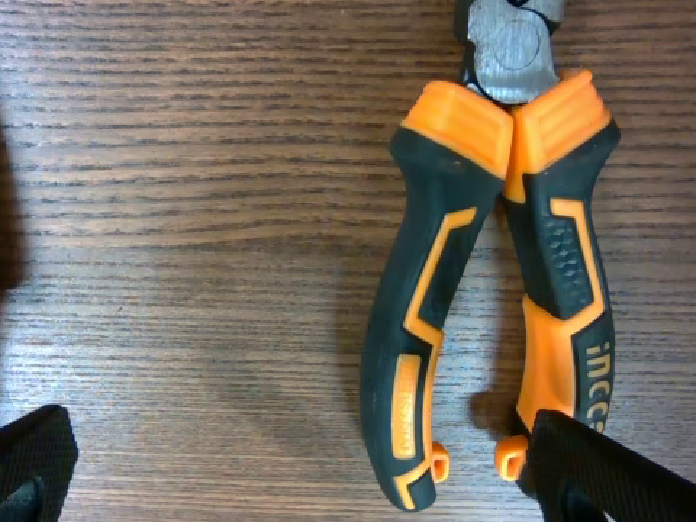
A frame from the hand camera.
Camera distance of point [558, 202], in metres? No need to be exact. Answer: 0.09 metres
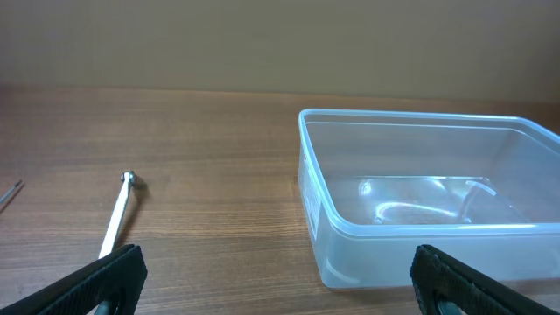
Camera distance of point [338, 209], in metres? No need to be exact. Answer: 0.34 metres
